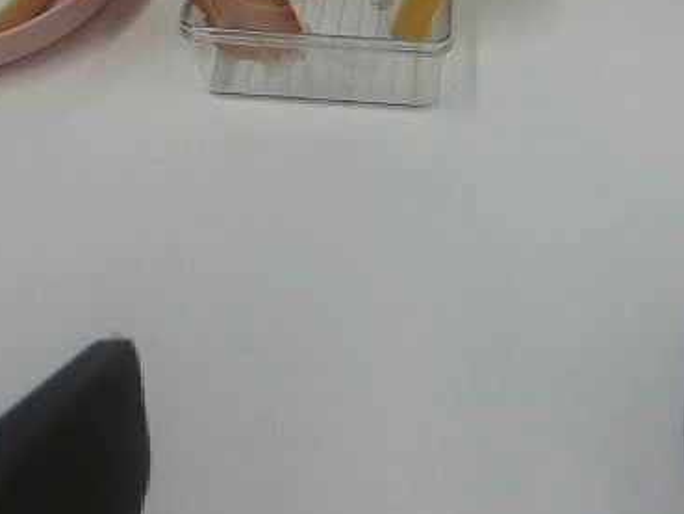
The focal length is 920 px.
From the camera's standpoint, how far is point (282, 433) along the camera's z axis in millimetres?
373

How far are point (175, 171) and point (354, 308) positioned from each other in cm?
11.6

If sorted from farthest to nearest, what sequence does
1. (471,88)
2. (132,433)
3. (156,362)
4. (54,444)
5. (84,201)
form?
(471,88), (84,201), (156,362), (132,433), (54,444)

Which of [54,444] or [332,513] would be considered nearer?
[54,444]

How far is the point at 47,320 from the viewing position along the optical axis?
40.5 centimetres

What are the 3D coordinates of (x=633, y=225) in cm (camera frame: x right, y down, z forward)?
(13.4, -1.4, 42.2)

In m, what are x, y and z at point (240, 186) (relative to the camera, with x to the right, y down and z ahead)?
(-0.048, -0.034, 0.443)

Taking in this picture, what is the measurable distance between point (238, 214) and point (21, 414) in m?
0.335

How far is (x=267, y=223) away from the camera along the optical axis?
43.0 centimetres

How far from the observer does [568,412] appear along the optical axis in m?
0.373

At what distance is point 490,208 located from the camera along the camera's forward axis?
43.0 cm

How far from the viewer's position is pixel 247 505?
1.177 ft

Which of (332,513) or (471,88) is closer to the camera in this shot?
(332,513)

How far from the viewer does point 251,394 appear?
0.383 m

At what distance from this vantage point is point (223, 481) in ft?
1.195

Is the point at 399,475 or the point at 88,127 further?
the point at 88,127

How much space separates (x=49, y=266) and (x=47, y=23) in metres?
0.134

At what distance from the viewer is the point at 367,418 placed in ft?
1.231

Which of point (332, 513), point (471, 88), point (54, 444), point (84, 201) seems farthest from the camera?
point (471, 88)

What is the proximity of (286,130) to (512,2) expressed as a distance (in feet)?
0.513

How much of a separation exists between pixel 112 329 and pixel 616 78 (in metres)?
0.279

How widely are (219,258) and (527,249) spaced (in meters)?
0.138

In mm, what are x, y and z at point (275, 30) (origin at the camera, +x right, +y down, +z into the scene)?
(-33, -111, 449)
